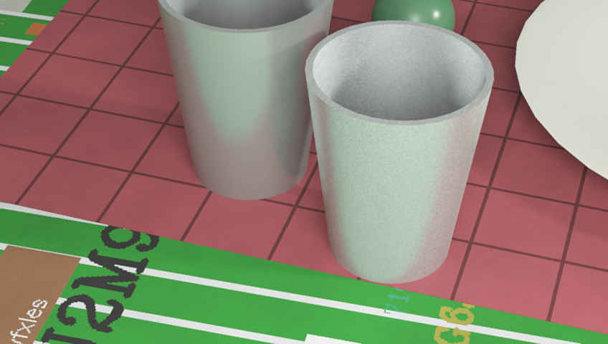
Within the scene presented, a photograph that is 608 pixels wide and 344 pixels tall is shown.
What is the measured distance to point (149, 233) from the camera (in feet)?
1.876

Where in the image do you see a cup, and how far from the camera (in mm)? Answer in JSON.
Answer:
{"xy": [395, 163], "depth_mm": 497}

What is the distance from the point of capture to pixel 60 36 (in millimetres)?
697

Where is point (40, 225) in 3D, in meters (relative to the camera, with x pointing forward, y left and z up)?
(0.576, 0.116, -0.023)

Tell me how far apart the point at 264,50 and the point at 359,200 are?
72mm

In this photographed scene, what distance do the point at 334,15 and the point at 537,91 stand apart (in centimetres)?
13.7

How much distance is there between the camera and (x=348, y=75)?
54.3cm

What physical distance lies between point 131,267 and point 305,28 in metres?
0.125

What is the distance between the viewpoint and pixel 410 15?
651 mm

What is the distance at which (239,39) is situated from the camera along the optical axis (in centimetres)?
52.4

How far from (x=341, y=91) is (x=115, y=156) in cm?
12.8

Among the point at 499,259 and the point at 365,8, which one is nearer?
the point at 499,259

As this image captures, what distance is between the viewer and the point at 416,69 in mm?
547

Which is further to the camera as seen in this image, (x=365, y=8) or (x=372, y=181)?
(x=365, y=8)

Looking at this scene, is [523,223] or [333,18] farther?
[333,18]

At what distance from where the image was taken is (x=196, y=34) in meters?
0.529

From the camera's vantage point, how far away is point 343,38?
1.751 ft

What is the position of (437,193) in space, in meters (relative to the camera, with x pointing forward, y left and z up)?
(0.514, -0.052, -0.008)
